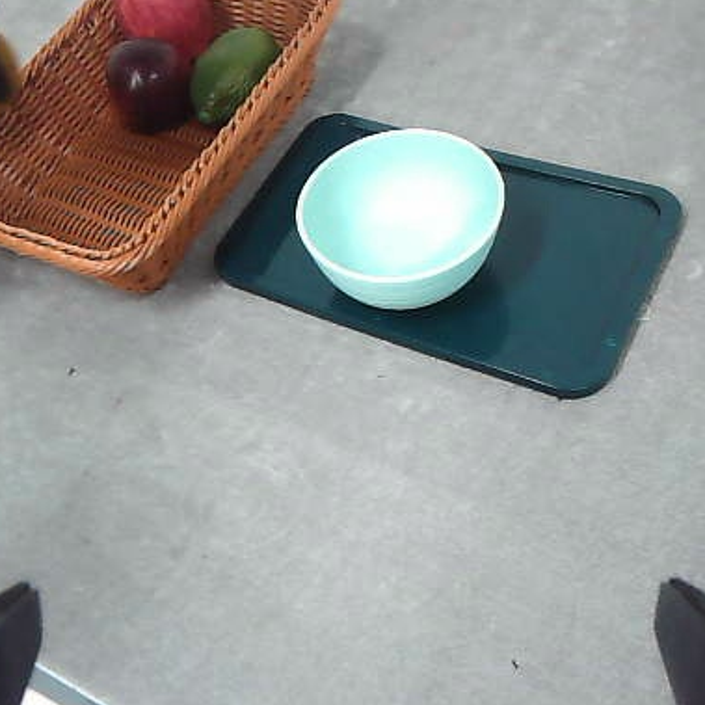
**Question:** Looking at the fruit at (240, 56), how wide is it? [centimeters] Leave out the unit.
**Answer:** 4.4

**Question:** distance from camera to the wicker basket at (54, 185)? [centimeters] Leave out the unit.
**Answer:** 61.2

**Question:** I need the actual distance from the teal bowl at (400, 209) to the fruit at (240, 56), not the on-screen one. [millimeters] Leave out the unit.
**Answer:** 163

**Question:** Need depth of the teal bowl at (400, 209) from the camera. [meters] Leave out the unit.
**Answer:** 0.530

